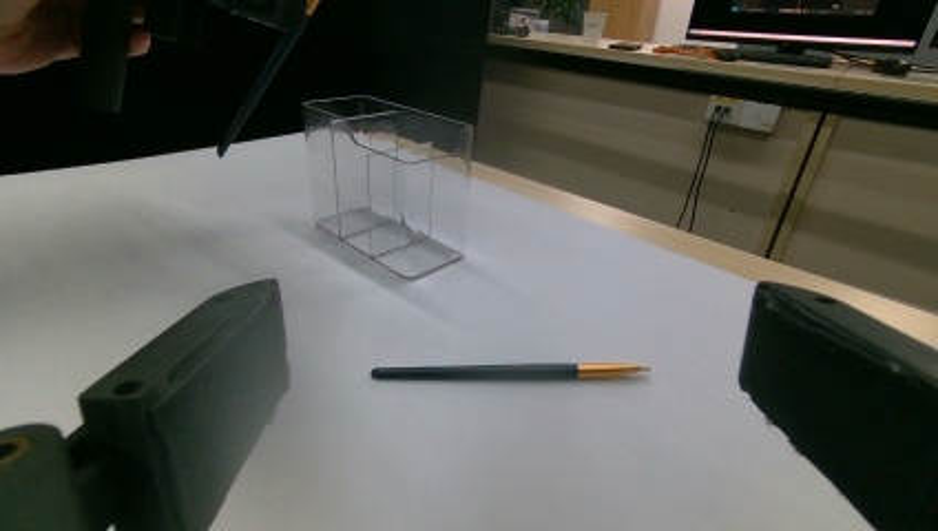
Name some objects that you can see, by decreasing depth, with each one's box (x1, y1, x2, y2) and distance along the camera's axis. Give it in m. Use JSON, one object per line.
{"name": "black keyboard", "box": [737, 49, 832, 69], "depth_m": 1.407}
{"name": "white power socket", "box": [704, 95, 781, 133], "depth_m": 1.281}
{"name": "clear plastic organizer", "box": [303, 95, 473, 279], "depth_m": 0.311}

